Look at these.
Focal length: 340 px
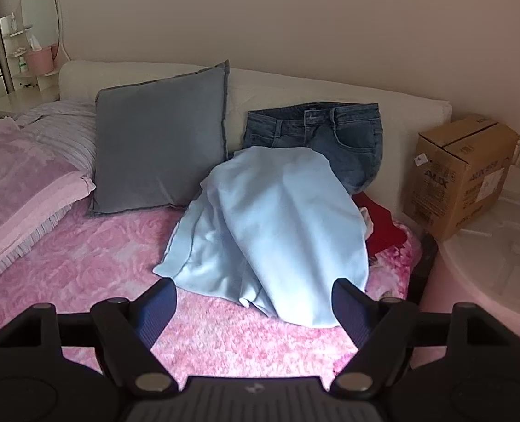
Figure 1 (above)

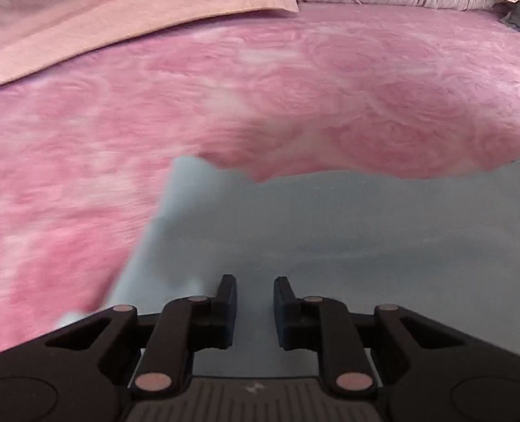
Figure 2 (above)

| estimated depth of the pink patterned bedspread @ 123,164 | 274 mm |
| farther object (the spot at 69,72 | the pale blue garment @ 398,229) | the spot at 69,72 |
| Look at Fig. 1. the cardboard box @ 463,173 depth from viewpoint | 601 mm |
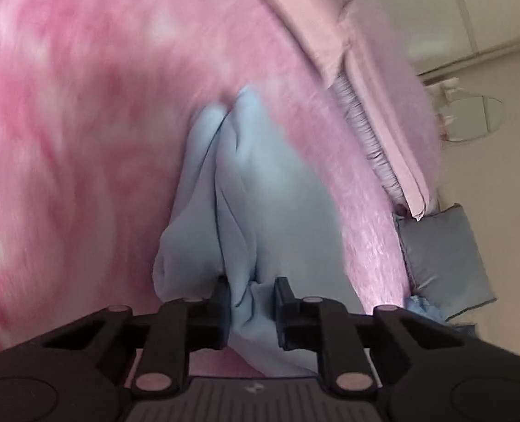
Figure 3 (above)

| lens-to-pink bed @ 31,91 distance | 118 mm |
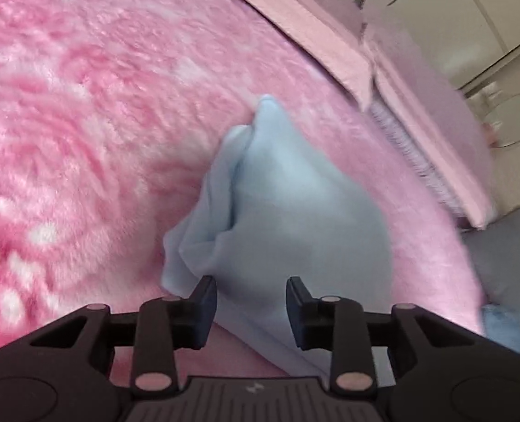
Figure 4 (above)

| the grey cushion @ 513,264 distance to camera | 913 mm |
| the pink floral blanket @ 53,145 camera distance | 177 mm |
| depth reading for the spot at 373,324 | 93 mm |
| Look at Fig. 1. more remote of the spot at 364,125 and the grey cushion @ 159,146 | the grey cushion @ 159,146 |
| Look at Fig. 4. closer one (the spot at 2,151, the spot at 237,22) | the spot at 2,151 |
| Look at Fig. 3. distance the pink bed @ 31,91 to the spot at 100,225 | 68 mm |
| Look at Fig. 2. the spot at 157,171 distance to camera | 265 mm |
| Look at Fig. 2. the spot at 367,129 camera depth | 299 mm |
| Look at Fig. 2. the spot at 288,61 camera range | 400 mm |
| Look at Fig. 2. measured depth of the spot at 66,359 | 61 mm |
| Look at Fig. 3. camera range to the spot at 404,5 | 1810 mm |
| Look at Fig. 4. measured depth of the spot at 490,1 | 1633 mm |
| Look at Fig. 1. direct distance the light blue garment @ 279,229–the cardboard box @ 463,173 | 390 mm |
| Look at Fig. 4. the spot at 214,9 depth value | 507 mm |
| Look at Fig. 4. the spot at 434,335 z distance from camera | 80 mm |
